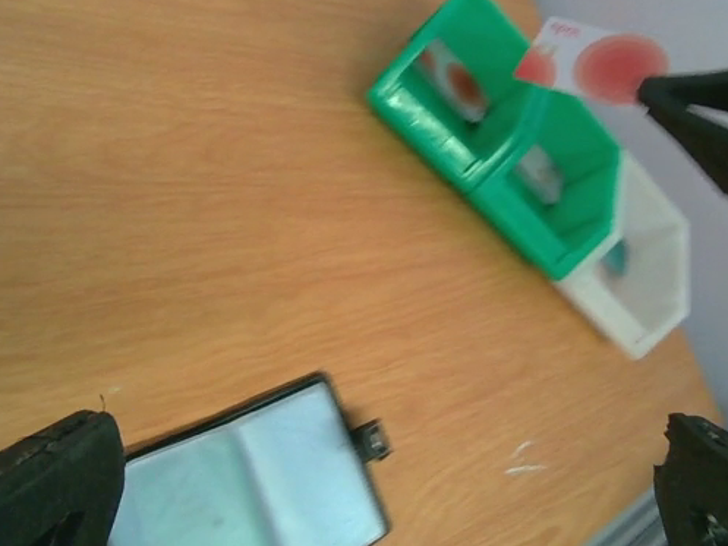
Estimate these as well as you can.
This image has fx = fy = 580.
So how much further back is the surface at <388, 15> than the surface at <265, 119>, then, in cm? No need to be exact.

15 centimetres

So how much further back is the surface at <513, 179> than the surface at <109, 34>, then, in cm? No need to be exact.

21 centimetres

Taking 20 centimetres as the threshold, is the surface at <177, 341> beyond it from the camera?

yes

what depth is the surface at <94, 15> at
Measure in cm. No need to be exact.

37 centimetres

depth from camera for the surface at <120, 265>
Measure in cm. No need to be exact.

32 centimetres

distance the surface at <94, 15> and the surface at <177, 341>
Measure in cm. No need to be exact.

22 centimetres

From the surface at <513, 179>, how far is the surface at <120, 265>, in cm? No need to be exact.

40 centimetres

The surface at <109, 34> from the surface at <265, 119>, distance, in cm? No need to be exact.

11 centimetres

